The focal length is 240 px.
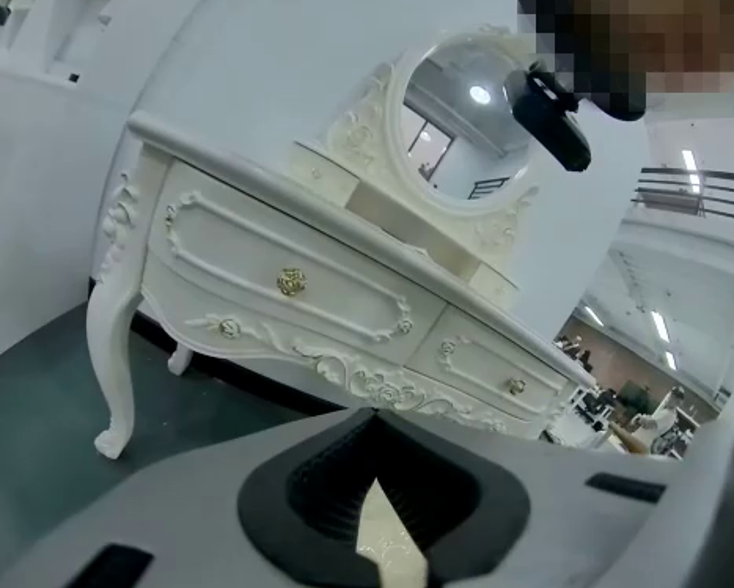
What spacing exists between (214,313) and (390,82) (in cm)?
67.1

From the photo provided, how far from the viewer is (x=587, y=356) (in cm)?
490.0

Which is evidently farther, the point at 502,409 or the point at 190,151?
the point at 502,409

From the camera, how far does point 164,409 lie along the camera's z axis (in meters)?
0.578

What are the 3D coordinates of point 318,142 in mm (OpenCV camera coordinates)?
(-129, -396, 557)

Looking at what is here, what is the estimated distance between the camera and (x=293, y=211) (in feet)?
0.757

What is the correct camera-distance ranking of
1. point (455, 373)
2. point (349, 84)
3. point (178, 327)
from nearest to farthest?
point (178, 327) < point (455, 373) < point (349, 84)

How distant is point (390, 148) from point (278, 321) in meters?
0.531

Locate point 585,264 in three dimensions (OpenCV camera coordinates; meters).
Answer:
(0.946, -0.128, 0.805)

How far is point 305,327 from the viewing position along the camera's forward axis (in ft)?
0.973

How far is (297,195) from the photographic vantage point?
22.0 centimetres

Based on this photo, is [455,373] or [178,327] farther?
[455,373]

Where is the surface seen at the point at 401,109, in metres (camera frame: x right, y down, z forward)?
(0.087, -0.487, 0.531)

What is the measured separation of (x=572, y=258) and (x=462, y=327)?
2.769ft

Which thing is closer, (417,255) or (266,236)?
(266,236)

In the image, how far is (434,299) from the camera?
0.312 metres

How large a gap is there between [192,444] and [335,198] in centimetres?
79.9

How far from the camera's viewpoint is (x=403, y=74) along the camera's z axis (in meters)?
0.496

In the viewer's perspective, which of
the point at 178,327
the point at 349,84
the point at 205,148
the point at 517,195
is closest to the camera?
the point at 205,148

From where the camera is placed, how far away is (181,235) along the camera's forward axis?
222 mm

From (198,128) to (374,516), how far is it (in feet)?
3.203

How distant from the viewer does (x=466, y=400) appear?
378 millimetres

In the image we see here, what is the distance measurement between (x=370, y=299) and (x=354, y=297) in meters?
0.020
